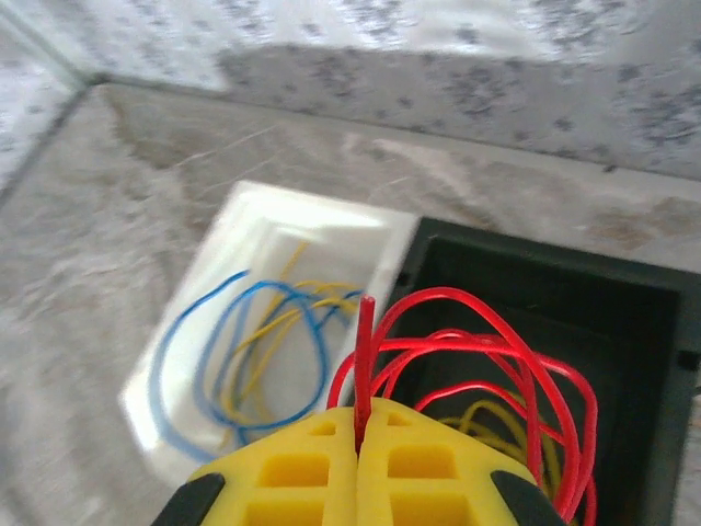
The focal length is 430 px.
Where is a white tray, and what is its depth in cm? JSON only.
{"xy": [263, 236], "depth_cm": 28.4}
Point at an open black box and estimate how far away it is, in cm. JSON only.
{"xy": [624, 307], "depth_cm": 18.6}
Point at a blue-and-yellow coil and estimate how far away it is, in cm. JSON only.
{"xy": [236, 351], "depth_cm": 28.2}
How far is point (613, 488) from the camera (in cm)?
17.3
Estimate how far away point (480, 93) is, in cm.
28.7
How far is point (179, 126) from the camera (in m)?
0.446
